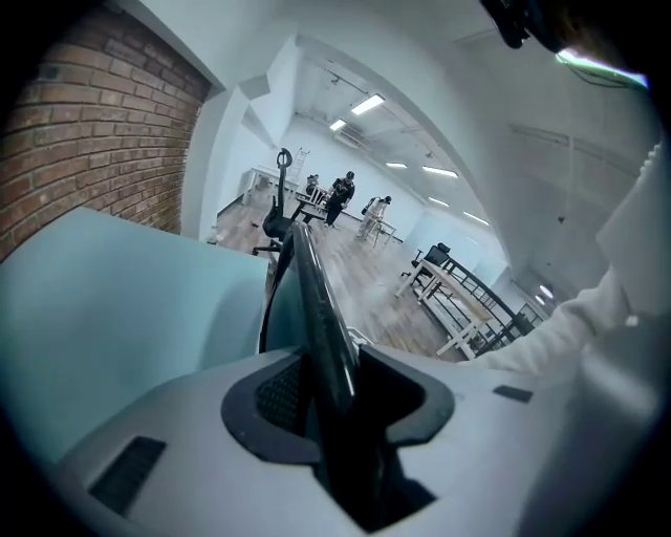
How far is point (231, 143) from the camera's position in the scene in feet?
3.472

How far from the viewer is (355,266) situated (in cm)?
287.1

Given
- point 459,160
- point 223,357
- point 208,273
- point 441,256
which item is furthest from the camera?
point 441,256

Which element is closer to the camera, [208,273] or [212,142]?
[208,273]

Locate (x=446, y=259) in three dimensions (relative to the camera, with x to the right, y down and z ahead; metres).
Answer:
(2.595, -0.198, 3.266)

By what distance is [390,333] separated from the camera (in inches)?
68.61

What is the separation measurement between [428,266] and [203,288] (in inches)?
101.31

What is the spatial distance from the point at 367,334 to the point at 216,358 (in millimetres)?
1544

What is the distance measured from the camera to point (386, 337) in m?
1.645

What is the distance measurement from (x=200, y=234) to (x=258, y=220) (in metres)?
1.490

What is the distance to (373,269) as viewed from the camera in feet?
10.563

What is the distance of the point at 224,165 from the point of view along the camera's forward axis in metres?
1.156

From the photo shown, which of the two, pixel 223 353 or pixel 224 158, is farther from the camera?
pixel 224 158

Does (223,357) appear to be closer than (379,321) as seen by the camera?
Yes

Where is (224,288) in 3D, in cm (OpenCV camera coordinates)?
(-26.2, 5.0, 33.2)

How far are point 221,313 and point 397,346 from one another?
178.4 cm

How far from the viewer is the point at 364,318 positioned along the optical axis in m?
1.752

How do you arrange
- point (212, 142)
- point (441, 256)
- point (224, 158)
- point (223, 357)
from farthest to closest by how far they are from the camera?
point (441, 256) > point (224, 158) > point (212, 142) > point (223, 357)

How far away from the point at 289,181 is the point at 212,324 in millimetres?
3221

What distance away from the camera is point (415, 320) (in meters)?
2.255

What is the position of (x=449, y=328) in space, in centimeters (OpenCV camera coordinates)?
(204.4, 109.2, 238.1)

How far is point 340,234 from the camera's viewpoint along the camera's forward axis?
13.778 ft

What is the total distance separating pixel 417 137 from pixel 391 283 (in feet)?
14.021
